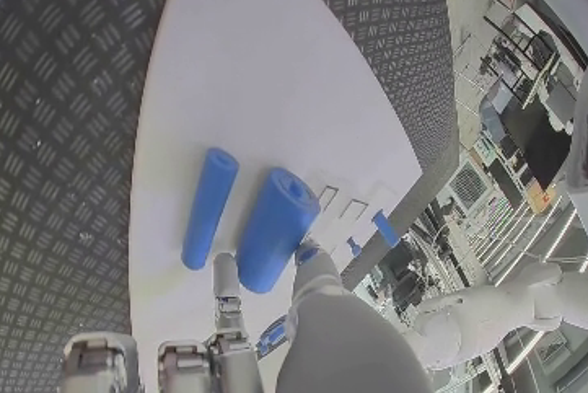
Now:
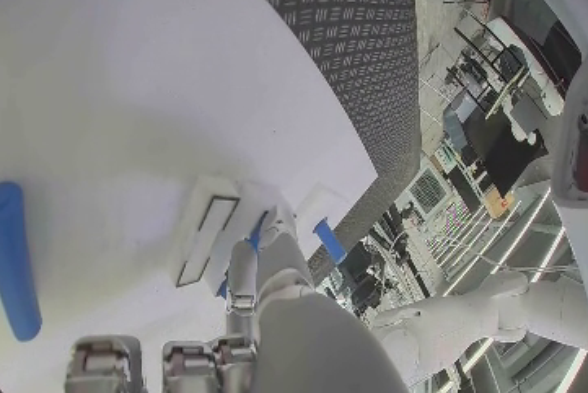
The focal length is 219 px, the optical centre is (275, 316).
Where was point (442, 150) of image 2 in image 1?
[481, 142]
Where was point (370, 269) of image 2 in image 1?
[411, 266]
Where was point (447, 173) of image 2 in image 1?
[487, 166]
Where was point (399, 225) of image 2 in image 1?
[441, 220]
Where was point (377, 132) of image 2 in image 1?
[422, 137]
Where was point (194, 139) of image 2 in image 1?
[316, 144]
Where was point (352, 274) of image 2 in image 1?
[393, 271]
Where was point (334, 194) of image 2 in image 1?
[389, 189]
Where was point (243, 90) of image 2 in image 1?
[345, 115]
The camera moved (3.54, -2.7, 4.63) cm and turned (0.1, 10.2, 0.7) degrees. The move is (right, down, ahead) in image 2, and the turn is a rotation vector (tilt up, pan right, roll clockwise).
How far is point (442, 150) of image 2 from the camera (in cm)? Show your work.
In image 1: (481, 142)
Lens distortion: too large to triangulate
Depth ≈ 208.7 cm
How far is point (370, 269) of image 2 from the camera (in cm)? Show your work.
In image 1: (411, 266)
Lens distortion: too large to triangulate
Depth ≈ 158.0 cm
